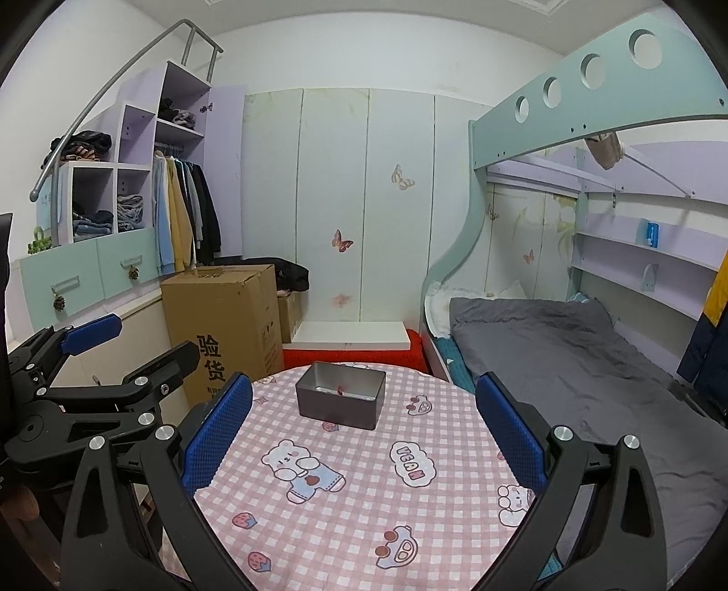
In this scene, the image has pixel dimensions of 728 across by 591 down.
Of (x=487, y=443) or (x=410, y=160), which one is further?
(x=410, y=160)

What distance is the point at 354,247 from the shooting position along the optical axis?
162.4cm

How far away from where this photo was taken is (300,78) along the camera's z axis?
1.31 meters

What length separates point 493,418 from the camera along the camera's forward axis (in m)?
0.10

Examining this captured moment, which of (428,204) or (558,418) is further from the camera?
(428,204)

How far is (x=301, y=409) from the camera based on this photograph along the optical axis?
1.524ft

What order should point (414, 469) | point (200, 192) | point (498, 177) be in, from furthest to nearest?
point (498, 177) > point (200, 192) > point (414, 469)

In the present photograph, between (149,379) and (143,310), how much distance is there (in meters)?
1.09

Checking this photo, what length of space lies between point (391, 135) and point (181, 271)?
1.35m

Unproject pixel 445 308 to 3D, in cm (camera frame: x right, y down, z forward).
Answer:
(46.6, 7.0, 153.9)

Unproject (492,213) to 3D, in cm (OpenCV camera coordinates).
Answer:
(79.8, -50.4, 154.6)

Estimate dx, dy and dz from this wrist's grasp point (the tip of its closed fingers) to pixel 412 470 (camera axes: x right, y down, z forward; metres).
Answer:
(0.072, 0.219, 0.220)

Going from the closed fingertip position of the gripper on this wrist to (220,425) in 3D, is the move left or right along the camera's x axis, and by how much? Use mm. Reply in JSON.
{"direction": "left", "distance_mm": 51}

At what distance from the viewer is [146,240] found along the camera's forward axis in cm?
95.2

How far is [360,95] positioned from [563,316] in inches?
68.18

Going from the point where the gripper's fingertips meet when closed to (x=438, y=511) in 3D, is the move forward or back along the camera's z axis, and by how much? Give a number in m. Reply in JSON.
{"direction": "forward", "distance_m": 0.145}

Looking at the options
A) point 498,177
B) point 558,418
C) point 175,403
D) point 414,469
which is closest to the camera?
point 414,469

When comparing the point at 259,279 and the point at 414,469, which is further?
the point at 259,279

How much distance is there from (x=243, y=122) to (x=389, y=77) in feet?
3.08

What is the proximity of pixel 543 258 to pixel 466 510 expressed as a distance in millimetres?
1810

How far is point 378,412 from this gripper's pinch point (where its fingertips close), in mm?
374

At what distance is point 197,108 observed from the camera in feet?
4.11

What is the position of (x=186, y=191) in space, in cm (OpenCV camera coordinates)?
(-89.9, -53.5, 115.8)

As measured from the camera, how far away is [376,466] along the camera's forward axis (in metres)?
0.36

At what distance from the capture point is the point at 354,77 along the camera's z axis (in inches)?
52.09

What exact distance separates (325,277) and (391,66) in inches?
55.80

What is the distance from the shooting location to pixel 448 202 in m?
1.54
